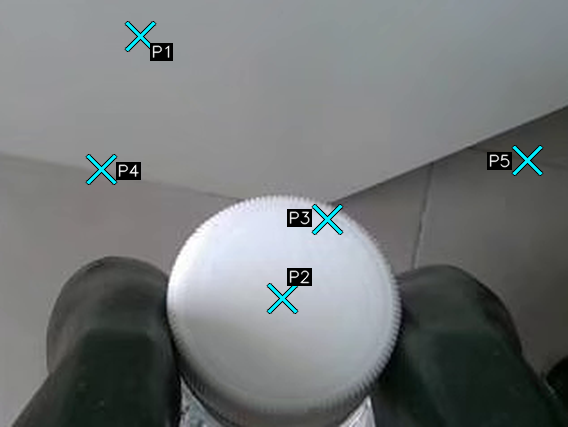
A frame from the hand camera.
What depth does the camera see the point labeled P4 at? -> 611 millimeters
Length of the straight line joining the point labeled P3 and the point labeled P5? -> 628 millimeters
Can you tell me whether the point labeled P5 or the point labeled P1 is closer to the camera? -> the point labeled P1
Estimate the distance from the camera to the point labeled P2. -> 82 millimeters
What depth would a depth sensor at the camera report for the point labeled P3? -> 86 millimeters
